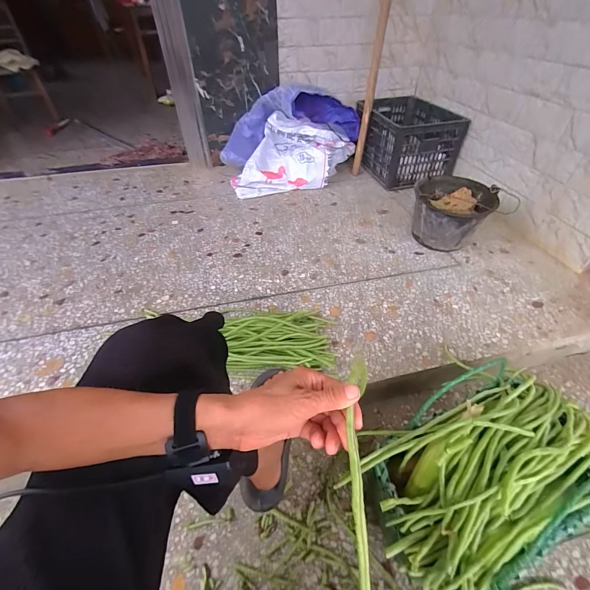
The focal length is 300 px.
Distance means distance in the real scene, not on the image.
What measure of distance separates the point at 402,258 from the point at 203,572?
0.98 m

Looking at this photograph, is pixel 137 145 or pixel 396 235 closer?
pixel 396 235

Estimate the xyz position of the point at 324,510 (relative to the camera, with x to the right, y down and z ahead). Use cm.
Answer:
(6.3, 45.7, 66.3)

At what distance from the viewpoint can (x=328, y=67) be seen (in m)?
1.39

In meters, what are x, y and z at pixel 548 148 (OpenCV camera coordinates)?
(0.837, -0.484, 0.982)

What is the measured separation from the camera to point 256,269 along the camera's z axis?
40.61 inches

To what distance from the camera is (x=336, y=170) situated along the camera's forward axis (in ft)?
4.88

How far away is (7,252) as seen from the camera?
106.5 cm

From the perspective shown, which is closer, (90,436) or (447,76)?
(90,436)

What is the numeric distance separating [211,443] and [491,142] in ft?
4.79

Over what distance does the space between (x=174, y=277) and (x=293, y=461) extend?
2.146ft

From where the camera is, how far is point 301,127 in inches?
54.25

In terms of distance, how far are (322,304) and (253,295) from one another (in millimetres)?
219

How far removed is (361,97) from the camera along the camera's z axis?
60.18 inches

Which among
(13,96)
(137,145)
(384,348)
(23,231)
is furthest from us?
(13,96)

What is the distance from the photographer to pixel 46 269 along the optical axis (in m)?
1.01

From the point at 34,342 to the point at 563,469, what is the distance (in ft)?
3.88

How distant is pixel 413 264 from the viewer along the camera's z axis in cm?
104.3

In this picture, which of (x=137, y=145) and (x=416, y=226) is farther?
(x=137, y=145)

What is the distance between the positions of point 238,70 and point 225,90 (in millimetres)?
123

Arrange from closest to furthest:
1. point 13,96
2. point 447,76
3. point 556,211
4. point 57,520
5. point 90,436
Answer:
point 90,436 < point 57,520 < point 556,211 < point 447,76 < point 13,96

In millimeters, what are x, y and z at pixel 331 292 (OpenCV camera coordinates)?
(117, -11, 954)

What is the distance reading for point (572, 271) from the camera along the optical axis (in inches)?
39.07
